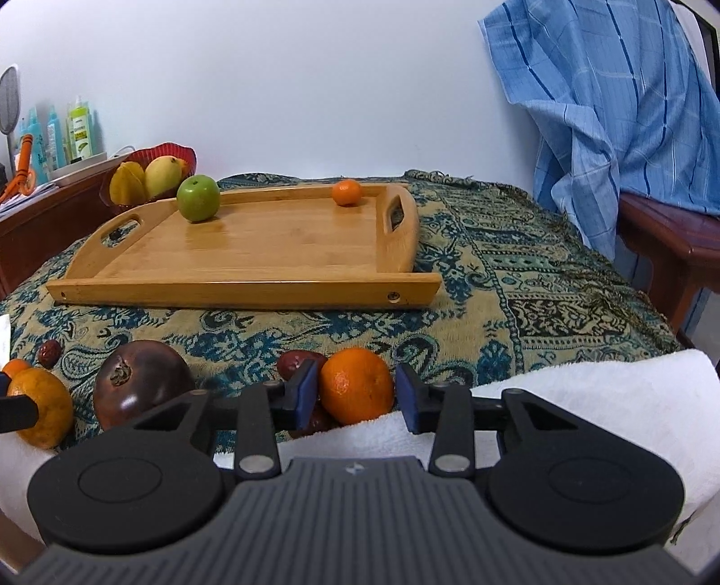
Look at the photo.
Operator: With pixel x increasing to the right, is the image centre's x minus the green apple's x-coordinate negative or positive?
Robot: positive
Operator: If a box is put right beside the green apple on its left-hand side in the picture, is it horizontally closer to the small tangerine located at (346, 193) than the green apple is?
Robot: no
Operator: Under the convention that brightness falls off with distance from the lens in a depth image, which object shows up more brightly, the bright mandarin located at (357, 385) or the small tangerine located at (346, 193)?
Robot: the bright mandarin
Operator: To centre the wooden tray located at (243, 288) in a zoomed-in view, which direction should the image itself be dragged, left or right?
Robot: right
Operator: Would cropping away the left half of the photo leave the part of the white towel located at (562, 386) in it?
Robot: yes
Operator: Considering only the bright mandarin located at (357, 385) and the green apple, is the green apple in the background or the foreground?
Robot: the background
